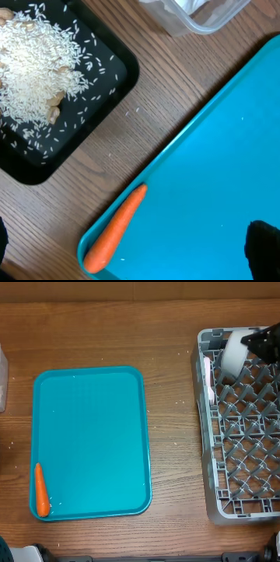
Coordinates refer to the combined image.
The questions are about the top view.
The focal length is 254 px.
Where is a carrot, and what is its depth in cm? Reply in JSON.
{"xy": [114, 228], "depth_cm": 32.3}
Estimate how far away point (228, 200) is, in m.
0.351
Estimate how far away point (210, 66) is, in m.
0.306
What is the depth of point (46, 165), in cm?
31.7
